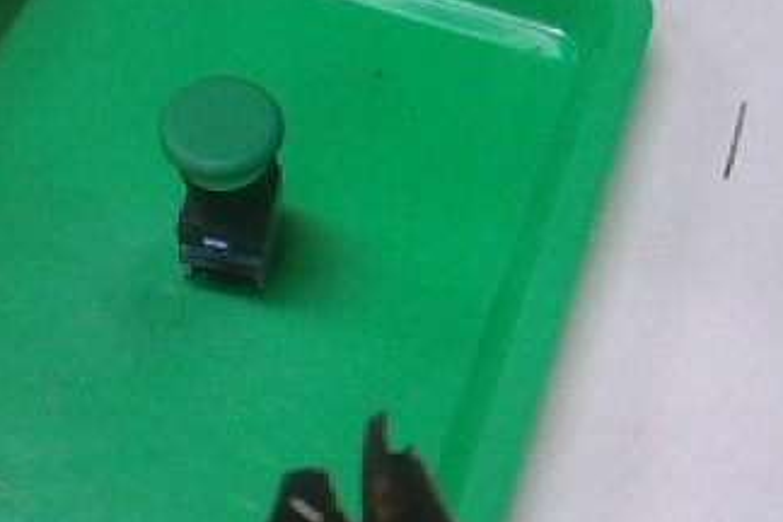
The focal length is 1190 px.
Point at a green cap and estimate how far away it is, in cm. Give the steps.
Position in the image: (223, 126)
Edges: (181, 171), (262, 90)
Size in pixels = sqrt((262 - 181)^2 + (171 - 90)^2) = 115 px
Physical size: about 3.5 cm
Distance from the camera = focal length * physical size / size in pixels = 1190 * 3.5 / 115 = 36.2 cm
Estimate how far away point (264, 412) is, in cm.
38.7
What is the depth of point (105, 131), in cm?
44.2
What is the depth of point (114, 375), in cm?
39.2
